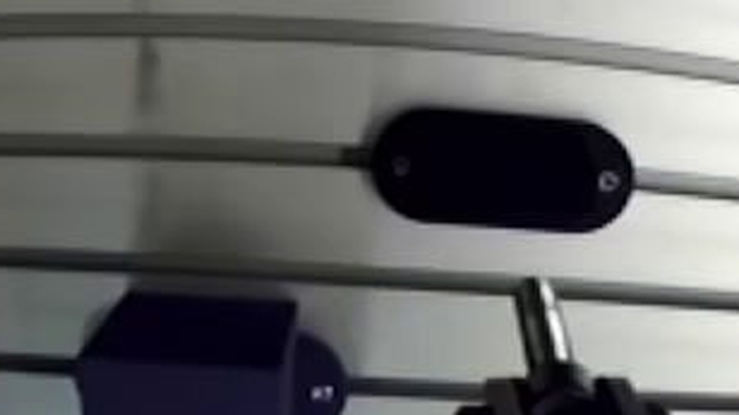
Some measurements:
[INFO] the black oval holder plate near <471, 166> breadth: 4.4 cm.
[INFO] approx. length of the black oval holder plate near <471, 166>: 10.4 cm.
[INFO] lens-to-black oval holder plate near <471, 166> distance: 35.6 cm.
